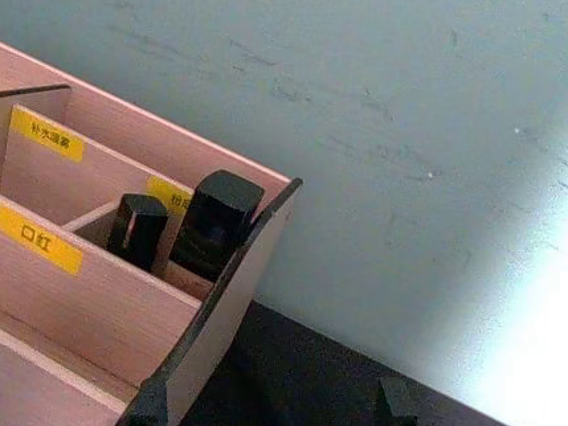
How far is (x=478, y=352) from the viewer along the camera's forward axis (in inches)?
16.79

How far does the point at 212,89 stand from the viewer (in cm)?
40.3

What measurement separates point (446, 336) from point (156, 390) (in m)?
0.329

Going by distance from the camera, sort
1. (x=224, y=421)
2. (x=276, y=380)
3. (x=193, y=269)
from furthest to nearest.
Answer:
(x=276, y=380)
(x=224, y=421)
(x=193, y=269)

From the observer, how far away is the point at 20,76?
1.119 ft

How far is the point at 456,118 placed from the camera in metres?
0.373

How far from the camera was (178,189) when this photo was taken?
0.905 feet

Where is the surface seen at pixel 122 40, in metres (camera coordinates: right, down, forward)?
(-0.127, -0.136, 0.406)

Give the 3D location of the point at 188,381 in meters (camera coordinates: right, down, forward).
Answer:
(-0.046, 0.082, 0.247)

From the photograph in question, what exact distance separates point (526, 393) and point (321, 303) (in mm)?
179

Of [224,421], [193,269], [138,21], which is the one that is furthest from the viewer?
[138,21]

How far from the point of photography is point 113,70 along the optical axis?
0.416m

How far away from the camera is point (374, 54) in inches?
14.58

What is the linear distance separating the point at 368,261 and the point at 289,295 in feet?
0.247

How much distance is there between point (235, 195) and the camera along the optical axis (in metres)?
0.239

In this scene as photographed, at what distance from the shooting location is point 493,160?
14.87 inches

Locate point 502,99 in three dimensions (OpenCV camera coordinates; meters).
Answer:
(0.147, -0.076, 0.363)

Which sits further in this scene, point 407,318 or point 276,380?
point 407,318

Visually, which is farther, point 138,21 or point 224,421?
point 138,21

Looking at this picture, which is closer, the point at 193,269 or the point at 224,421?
the point at 193,269

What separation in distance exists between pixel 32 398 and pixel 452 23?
0.328 metres

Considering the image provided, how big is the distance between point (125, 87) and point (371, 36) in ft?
0.646

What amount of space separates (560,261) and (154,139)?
302 millimetres
